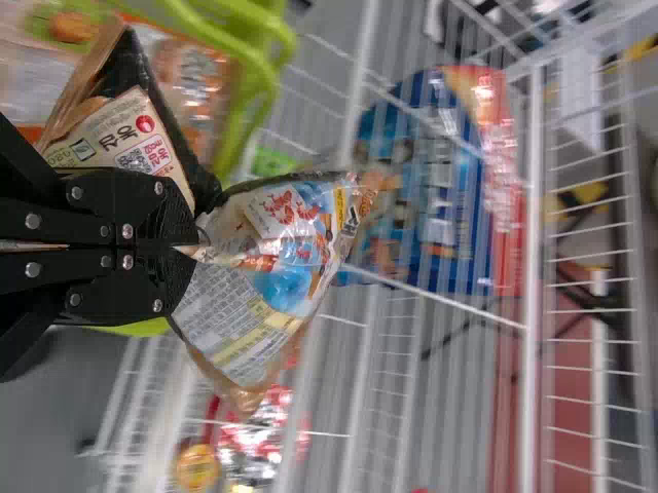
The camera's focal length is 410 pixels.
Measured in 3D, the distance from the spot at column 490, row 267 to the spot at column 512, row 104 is 206 millimeters.
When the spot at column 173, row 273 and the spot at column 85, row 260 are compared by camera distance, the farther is the spot at column 173, row 273.
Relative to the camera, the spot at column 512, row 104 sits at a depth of 490 millimeters.
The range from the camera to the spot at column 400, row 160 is 479 millimeters.
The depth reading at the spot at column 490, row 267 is 449 millimeters.
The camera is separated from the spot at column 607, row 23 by 443 millimeters.
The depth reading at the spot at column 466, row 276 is 441 millimeters.
